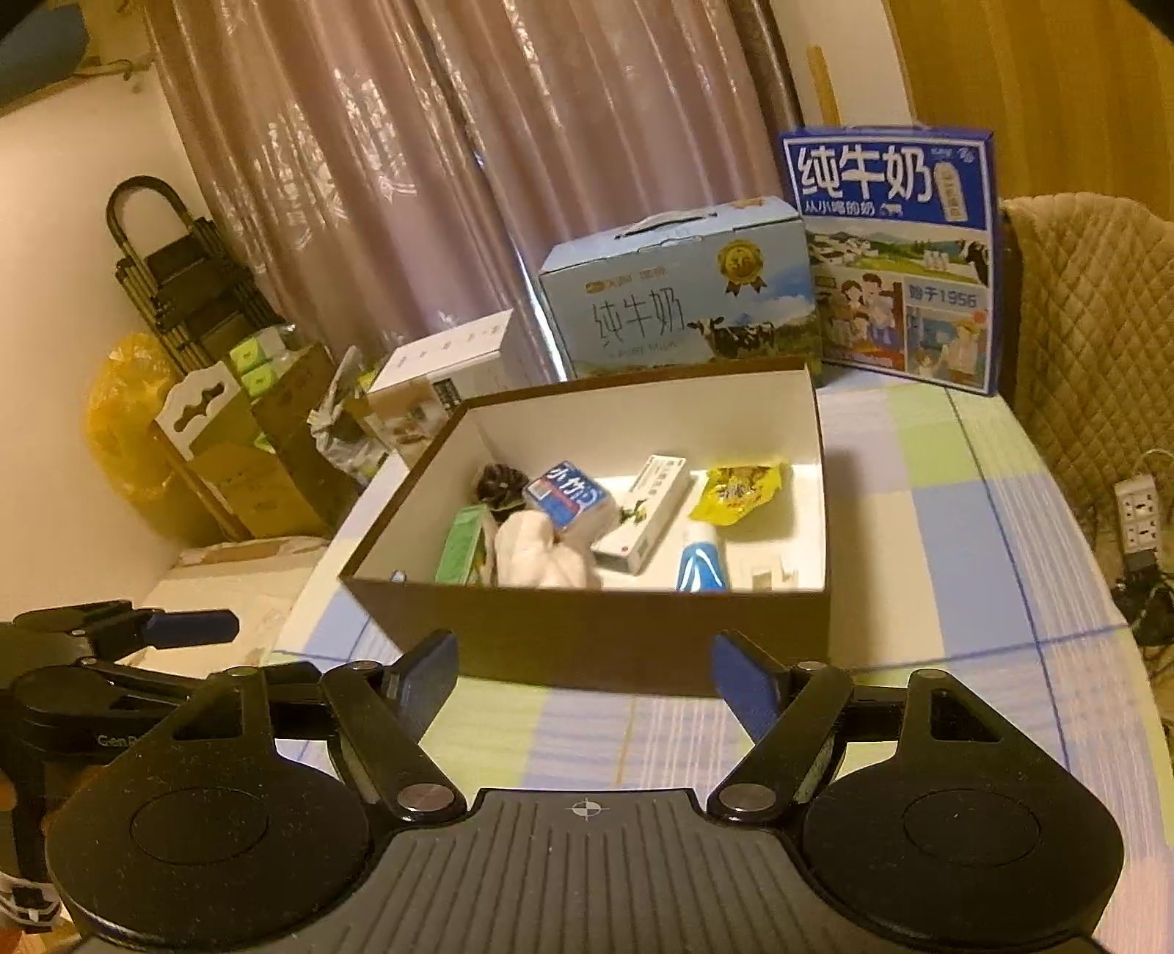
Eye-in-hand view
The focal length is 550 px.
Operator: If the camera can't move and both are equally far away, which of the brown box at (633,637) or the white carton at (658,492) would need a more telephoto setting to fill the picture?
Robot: The white carton.
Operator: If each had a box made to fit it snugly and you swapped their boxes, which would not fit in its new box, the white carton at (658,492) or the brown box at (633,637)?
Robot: The brown box.
